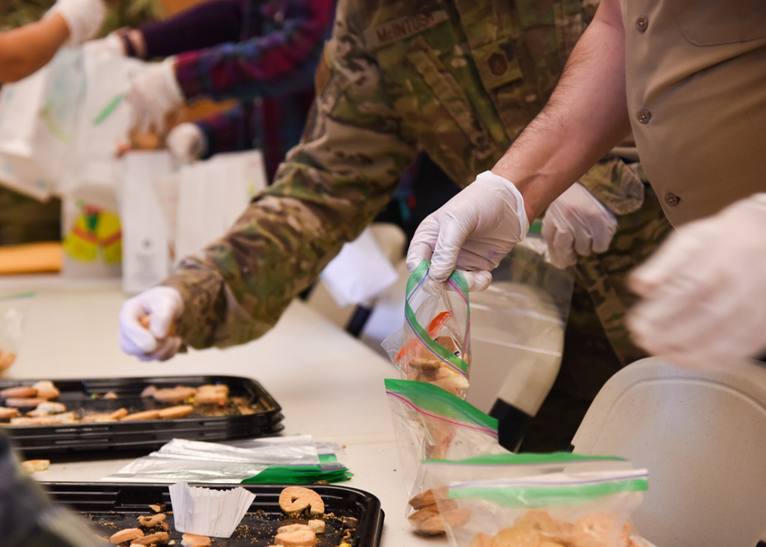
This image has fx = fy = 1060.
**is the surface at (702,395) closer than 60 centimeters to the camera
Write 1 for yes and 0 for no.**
0

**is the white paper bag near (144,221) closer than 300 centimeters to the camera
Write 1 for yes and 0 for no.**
1

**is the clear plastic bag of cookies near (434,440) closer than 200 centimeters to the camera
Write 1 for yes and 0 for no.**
1

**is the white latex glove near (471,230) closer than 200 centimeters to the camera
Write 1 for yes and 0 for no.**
1

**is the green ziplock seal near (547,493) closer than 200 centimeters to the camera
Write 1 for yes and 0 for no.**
1

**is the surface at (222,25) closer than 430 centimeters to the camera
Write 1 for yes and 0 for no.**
1

